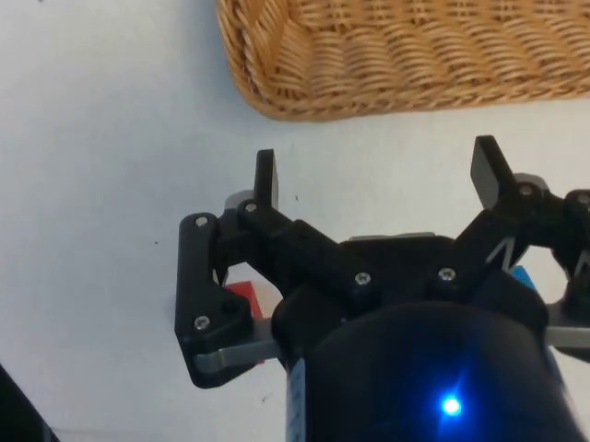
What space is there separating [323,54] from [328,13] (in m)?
0.024

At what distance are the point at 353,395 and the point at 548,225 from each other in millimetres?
94

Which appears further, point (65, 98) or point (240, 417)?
point (240, 417)

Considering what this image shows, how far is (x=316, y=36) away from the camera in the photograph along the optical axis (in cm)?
32.3

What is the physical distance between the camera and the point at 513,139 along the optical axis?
0.391 metres

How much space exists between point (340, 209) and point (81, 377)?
0.984 feet

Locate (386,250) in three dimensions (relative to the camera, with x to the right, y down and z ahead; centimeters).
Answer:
(2.5, 0.5, 15.4)

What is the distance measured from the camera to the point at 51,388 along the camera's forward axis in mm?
536

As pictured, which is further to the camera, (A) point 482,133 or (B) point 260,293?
(B) point 260,293

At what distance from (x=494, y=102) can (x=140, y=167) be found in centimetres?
23.2

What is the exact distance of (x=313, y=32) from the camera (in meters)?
0.323

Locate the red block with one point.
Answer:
(244, 294)

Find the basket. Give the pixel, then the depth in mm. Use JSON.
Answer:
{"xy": [414, 55], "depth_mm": 311}

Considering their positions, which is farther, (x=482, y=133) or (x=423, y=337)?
(x=482, y=133)

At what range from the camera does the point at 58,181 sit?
0.392 m

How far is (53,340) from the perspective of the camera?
494 millimetres

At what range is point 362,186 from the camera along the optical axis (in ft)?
1.341

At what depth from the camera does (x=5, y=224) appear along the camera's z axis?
41.2 centimetres

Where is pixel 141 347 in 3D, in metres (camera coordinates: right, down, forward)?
(-0.140, 0.105, 0.507)

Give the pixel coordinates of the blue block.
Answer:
(521,277)
